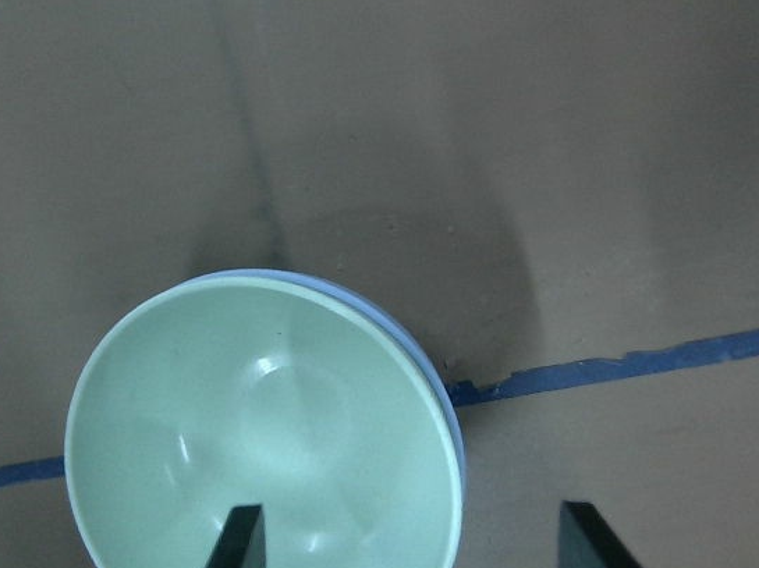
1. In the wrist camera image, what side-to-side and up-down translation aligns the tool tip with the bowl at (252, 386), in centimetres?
5.7 cm left / 1.4 cm up
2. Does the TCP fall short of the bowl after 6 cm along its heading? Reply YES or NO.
YES
